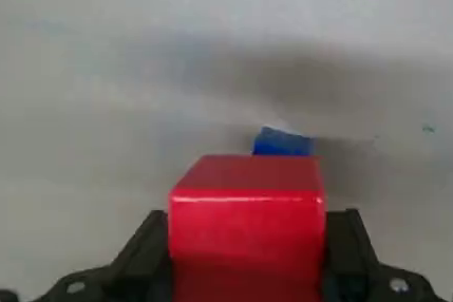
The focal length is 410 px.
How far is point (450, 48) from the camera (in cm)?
23.4
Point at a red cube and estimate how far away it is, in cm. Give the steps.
Location: (247, 244)
Endpoints: (169, 244), (323, 247)
Size in pixels = sqrt((323 - 169)^2 + (247 - 244)^2) = 154 px
Real size: about 4.5 cm
Distance from the camera = focal length * real size / size in pixels = 410 * 4.5 / 154 = 12.0 cm
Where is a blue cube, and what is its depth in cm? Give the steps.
Location: (280, 143)
Endpoints: (255, 141), (312, 141)
Size in pixels = 312 - 255 = 57 px
Real size: about 3.4 cm
Distance from the camera = focal length * real size / size in pixels = 410 * 3.4 / 57 = 24.5 cm
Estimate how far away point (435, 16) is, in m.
0.232
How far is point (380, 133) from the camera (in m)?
0.244
